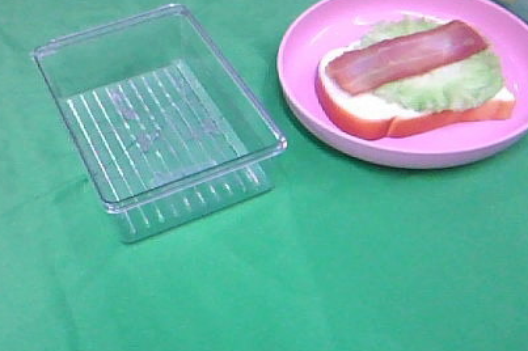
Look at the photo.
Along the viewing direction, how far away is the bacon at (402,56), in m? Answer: 0.511 m, roughly.
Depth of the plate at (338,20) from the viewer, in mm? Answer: The depth is 570 mm.
